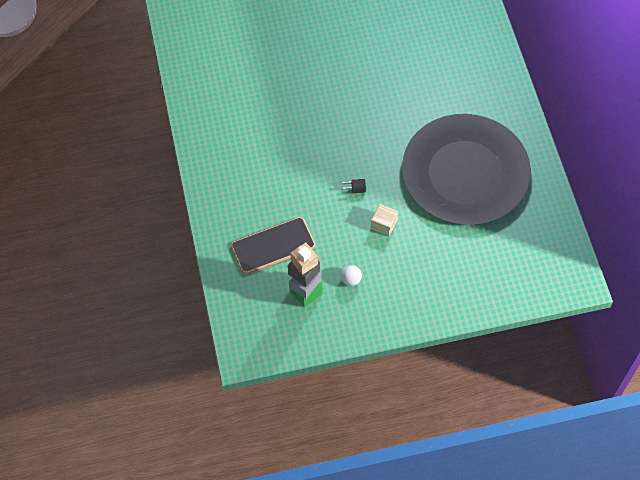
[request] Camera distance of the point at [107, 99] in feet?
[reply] 11.2 feet
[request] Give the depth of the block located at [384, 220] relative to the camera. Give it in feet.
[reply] 7.8 feet
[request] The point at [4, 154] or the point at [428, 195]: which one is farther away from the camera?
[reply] the point at [4, 154]
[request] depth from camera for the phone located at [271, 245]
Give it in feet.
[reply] 7.8 feet
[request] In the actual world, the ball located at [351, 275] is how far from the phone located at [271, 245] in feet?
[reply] 0.6 feet
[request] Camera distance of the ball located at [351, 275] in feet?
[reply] 7.6 feet
